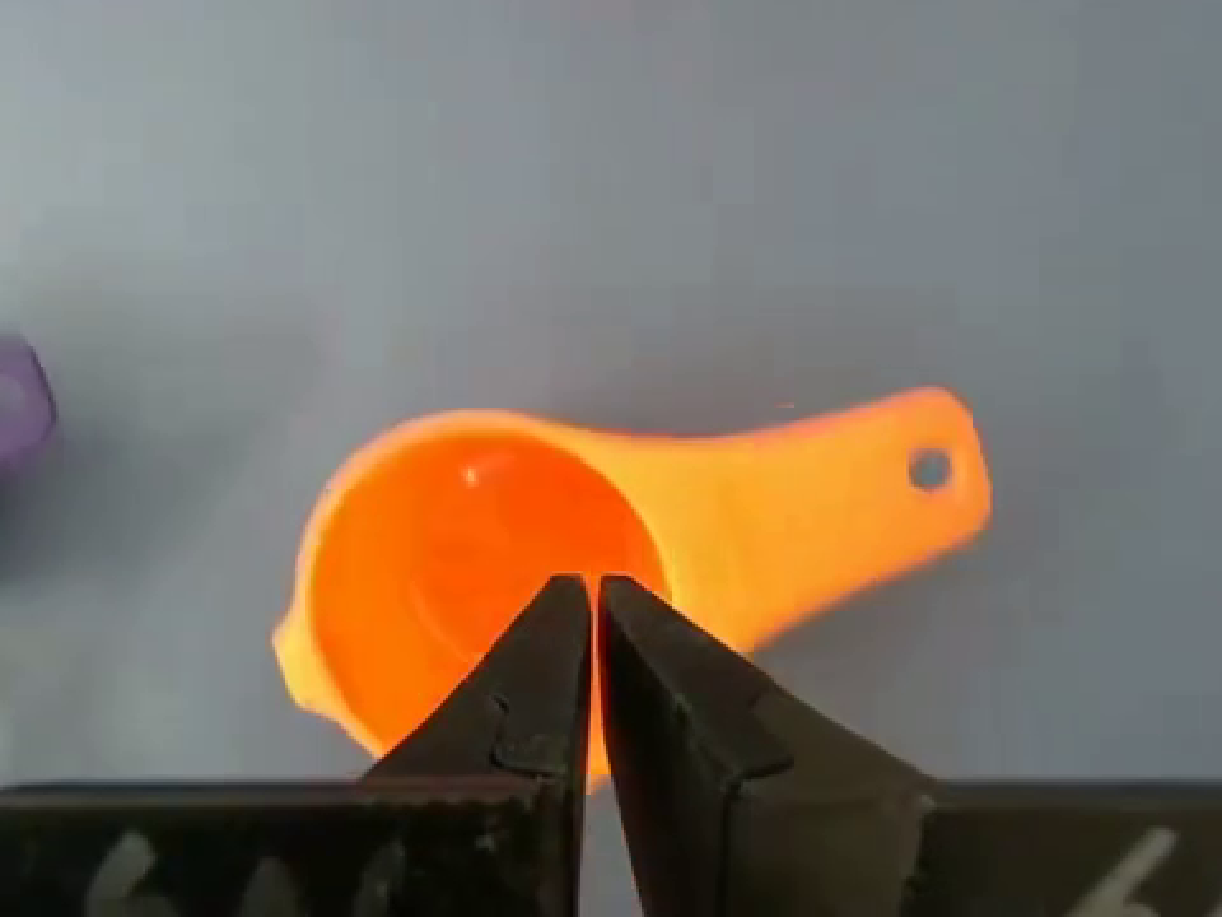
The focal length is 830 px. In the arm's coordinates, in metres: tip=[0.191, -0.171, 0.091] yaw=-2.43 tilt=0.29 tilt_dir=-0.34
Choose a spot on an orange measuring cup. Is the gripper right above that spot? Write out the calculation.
Orange measuring cup: at (456, 551)
Going straight down, the gripper lands at: (614, 516)
Error right in the picture ≈ -0.036 m
Error up in the picture ≈ -0.008 m
Picture right, in the arm's axes = (cos(yaw), sin(yaw)) = (cos(-2.43), sin(-2.43)) = (-0.757, -0.653)
Picture up, in the arm's axes = (-sin(yaw), cos(yaw)) = (0.653, -0.757)
Move = error right · picture right + error up · picture up = -0.036 · (-0.757, -0.653) + (-0.008) · (0.653, -0.757) = (0.022, 0.030) m
New position = tip + move = (0.191, -0.171) + (0.022, 0.030) = (0.213, -0.141) m
Distance to move = √(0.022² + 0.030²) = 0.037 m
Lined up (within 0.02 m)? 0.037 ≥ 0.02, so no
